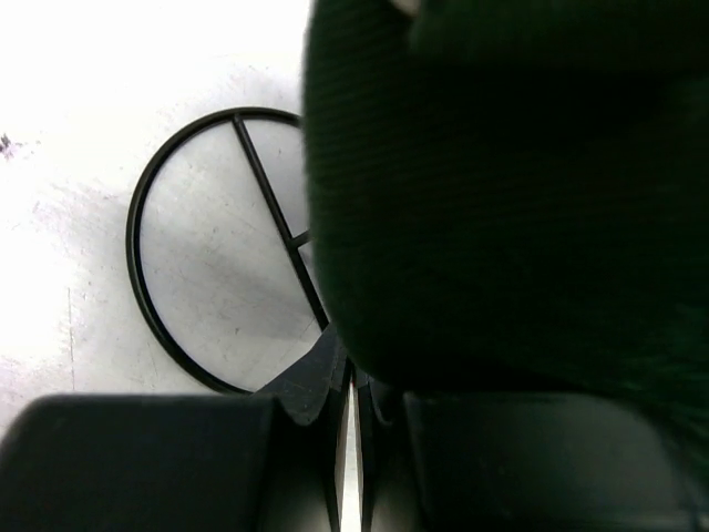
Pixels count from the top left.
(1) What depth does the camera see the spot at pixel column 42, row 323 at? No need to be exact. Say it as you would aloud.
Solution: One hundred fifty millimetres.
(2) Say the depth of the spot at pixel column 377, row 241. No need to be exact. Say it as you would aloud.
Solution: Sixty-two millimetres.
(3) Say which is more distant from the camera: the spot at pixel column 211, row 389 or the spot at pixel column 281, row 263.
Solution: The spot at pixel column 281, row 263.
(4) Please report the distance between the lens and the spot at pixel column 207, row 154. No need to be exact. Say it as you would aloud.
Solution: One hundred ninety-seven millimetres.
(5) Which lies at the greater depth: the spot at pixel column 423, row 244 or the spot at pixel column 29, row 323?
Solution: The spot at pixel column 29, row 323.
